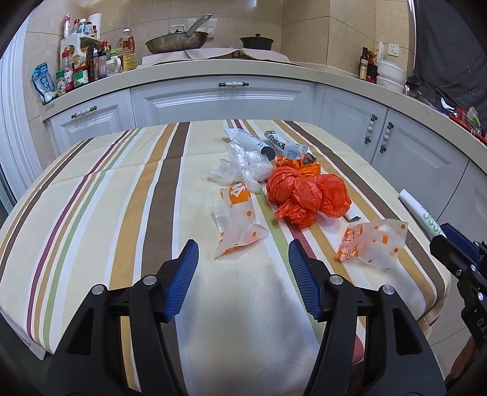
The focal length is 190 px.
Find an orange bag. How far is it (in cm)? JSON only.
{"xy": [300, 196], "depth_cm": 17.4}
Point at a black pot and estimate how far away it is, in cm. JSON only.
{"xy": [252, 43], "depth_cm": 74.0}
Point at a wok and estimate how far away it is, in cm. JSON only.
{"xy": [168, 46], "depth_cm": 57.9}
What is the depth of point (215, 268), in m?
0.147
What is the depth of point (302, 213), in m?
0.175
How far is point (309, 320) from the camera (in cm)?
11.1
